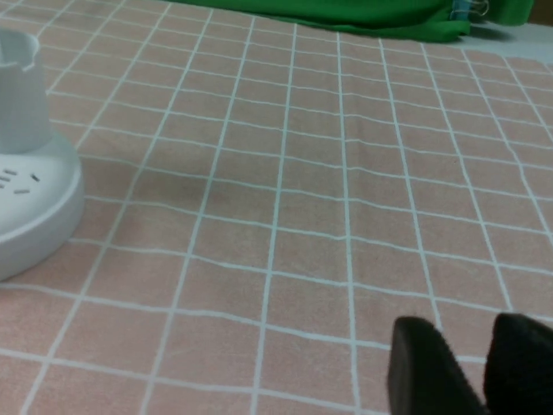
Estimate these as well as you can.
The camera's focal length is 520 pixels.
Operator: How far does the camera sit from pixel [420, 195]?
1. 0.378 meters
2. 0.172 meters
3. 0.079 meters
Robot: 1
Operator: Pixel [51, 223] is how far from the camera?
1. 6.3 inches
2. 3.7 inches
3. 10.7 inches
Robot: 3
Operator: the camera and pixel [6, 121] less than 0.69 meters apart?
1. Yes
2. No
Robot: 1
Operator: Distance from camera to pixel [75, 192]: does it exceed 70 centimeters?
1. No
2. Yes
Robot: 1
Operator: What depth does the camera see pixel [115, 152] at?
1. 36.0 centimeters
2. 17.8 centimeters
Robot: 1
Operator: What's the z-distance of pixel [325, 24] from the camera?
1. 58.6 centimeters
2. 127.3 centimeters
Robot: 1
